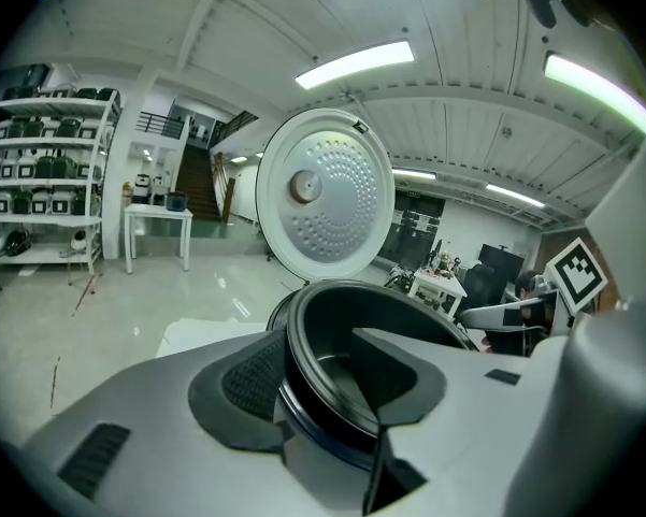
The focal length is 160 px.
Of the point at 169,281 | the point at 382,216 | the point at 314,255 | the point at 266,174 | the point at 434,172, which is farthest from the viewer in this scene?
the point at 434,172

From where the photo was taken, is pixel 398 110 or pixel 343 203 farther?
pixel 398 110

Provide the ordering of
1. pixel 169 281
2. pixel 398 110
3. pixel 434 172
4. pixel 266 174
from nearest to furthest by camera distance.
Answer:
1. pixel 266 174
2. pixel 169 281
3. pixel 398 110
4. pixel 434 172

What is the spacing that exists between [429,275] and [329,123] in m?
2.10

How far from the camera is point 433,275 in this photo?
185.2cm

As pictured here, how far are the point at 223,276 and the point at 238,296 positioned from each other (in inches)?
19.63

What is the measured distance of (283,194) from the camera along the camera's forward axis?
0.604ft

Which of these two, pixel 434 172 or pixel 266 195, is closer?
pixel 266 195

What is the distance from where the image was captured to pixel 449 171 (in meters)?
2.54

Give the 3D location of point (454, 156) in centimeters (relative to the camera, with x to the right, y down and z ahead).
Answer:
(245.0, -186.1, 220.5)

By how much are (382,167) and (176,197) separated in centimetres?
224.3

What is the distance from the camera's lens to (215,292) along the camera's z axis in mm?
1621

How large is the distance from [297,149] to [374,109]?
2791mm

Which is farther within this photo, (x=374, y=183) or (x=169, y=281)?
(x=169, y=281)

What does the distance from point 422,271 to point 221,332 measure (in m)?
2.18

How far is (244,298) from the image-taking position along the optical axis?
5.634 ft

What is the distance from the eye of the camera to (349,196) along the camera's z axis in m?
0.25

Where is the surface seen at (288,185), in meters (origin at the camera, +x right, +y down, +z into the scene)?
(-0.042, -0.090, 0.186)

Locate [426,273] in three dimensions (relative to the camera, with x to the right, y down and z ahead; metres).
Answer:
(1.295, 0.198, 1.847)

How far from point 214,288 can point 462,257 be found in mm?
5300

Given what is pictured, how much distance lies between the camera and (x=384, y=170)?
0.27 metres

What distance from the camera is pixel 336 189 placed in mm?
232

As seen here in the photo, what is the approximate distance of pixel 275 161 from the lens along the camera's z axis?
0.16 m
